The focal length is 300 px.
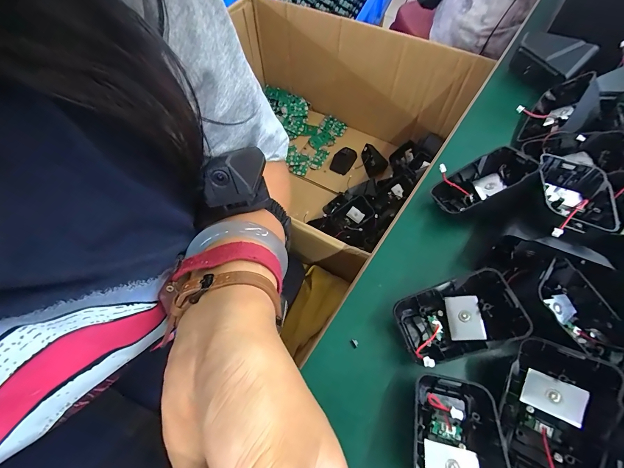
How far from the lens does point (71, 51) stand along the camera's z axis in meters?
0.11

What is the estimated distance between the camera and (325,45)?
613 millimetres

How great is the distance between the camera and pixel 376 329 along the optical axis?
215 millimetres

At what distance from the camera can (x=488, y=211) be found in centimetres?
23.0

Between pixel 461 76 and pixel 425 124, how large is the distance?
0.12 meters

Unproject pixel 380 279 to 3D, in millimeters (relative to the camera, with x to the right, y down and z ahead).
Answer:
(52, 35, 226)

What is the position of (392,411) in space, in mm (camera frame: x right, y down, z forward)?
(51, 113, 190)

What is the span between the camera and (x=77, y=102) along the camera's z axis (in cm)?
11.8

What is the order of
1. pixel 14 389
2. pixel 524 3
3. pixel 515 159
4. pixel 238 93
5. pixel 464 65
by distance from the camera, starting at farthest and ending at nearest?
pixel 524 3, pixel 464 65, pixel 515 159, pixel 238 93, pixel 14 389

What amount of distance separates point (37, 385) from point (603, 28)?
577 millimetres

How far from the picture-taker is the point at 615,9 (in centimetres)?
29.7

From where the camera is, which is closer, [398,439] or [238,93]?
[398,439]

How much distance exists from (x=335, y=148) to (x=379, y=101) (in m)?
0.14

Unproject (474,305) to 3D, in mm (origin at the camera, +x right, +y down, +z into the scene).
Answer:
(107, 47, 195)

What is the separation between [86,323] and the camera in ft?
0.51

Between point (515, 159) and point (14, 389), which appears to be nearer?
point (14, 389)

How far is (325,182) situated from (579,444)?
0.57 meters

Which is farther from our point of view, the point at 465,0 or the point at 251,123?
the point at 465,0

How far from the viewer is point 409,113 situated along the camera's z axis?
62.7 cm

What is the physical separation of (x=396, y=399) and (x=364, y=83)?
62.2 centimetres

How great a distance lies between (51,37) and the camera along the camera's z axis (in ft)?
0.34

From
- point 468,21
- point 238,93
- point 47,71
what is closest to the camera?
point 47,71
